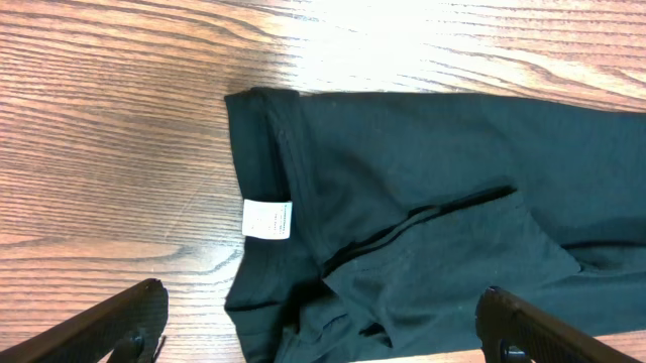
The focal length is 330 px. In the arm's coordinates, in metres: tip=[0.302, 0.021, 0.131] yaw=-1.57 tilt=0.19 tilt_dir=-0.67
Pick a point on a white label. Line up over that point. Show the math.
White label: at (265, 216)
Going straight down, the gripper lands at: (299, 172)
Gap right in the picture: about -0.023 m
Gap up in the picture: about -0.028 m
Picture right, in the arm's axes = (cos(yaw), sin(yaw)) = (cos(-1.57), sin(-1.57)) = (0.001, -1.000)
Picture up, in the arm's axes = (-sin(yaw), cos(yaw)) = (1.000, 0.001)
Move = gap right * picture right + gap up * picture up = -0.023 * (0.001, -1.000) + (-0.028) * (1.000, 0.001) = (-0.028, 0.023) m
Target = tip + move = (0.302, 0.021) + (-0.028, 0.023) = (0.274, 0.044) m
Length of the move = sqrt((-0.028)^2 + 0.023^2) = 0.036 m
Already lined up (within 0.02 m)? 0.036 >= 0.02, so no
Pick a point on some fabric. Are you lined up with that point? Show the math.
Fabric: at (462, 193)
Going straight down, the gripper lands at: (299, 172)
Gap right in the picture: about 0.125 m
Gap up in the picture: about -0.020 m
Picture right, in the arm's axes = (cos(yaw), sin(yaw)) = (cos(-1.57), sin(-1.57)) = (0.001, -1.000)
Picture up, in the arm's axes = (-sin(yaw), cos(yaw)) = (1.000, 0.001)
Move = gap right * picture right + gap up * picture up = 0.125 * (0.001, -1.000) + (-0.020) * (1.000, 0.001) = (-0.020, -0.125) m
Target = tip + move = (0.302, 0.021) + (-0.020, -0.125) = (0.282, -0.104) m
Length of the move = sqrt((-0.020)^2 + (-0.125)^2) = 0.127 m
Lined up (within 0.02 m)? 0.127 >= 0.02, so no
